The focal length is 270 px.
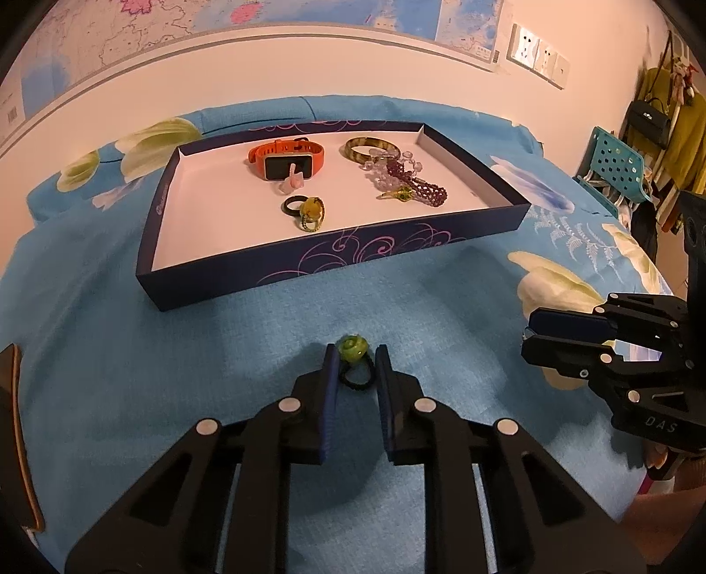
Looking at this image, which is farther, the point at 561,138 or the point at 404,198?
the point at 561,138

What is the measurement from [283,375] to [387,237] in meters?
0.098

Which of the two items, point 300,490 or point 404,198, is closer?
point 300,490

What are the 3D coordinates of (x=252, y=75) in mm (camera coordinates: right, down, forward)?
(-131, -267, 252)

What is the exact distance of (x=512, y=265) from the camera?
0.190 meters

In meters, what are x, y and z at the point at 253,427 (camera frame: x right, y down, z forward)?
(-0.030, 0.042, 0.068)

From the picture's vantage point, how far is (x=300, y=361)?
0.413ft

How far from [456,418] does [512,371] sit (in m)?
0.087

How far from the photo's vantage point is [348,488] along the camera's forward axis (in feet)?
0.296

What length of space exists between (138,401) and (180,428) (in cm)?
3.0

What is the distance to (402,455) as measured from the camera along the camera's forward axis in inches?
2.60

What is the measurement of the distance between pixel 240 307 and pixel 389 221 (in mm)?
97

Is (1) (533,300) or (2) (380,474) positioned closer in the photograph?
(2) (380,474)

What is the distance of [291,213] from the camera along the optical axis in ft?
0.628

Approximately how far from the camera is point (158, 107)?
0.729 ft

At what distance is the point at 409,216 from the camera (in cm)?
20.9

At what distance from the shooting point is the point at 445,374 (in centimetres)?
12.9
